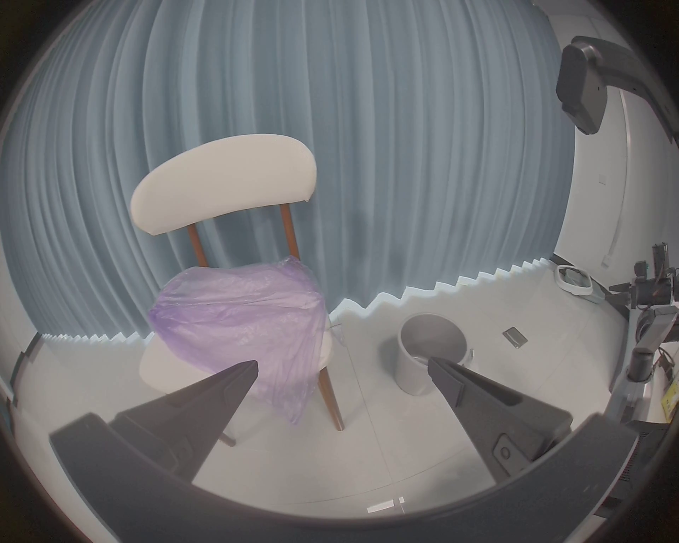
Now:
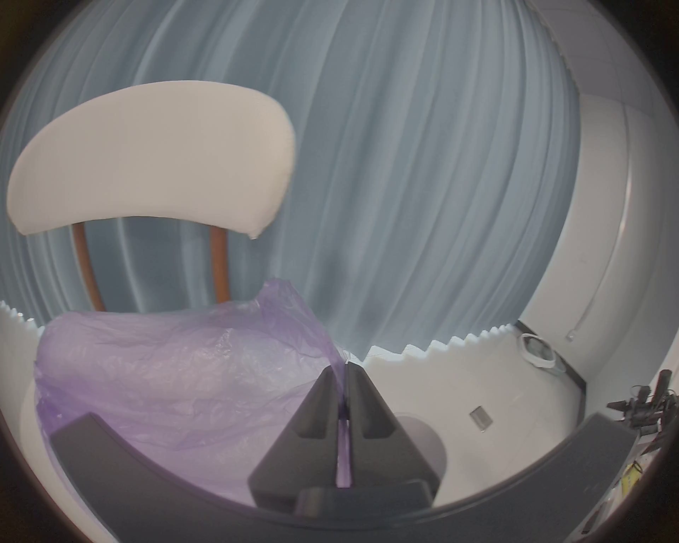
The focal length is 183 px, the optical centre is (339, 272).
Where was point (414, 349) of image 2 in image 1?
[444, 285]
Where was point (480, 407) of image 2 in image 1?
[513, 328]
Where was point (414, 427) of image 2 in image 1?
[439, 326]
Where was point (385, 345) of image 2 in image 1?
[417, 284]
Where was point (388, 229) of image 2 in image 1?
[391, 187]
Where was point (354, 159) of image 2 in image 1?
[350, 146]
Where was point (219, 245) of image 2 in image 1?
[285, 215]
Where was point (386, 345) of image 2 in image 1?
[418, 284]
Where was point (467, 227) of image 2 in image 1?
[455, 169]
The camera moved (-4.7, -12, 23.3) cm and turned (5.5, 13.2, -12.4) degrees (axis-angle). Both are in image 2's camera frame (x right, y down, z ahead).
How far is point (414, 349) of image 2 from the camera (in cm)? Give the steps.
Same point in image 1: (444, 285)
Lens distortion: too large to triangulate
Estimated depth ≈ 96.1 cm
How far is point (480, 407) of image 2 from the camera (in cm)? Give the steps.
Same point in image 1: (513, 328)
Lens distortion: too large to triangulate
Estimated depth ≈ 63.5 cm
